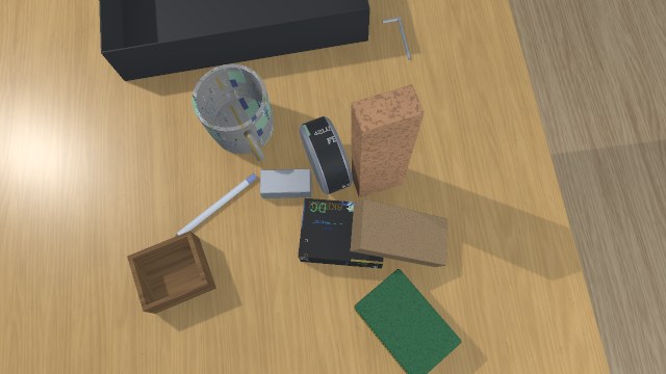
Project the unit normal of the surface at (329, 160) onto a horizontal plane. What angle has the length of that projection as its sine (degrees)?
30

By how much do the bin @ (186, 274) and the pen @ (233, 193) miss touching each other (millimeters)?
7

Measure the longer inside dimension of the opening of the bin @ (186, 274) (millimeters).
63

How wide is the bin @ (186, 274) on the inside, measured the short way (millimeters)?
54

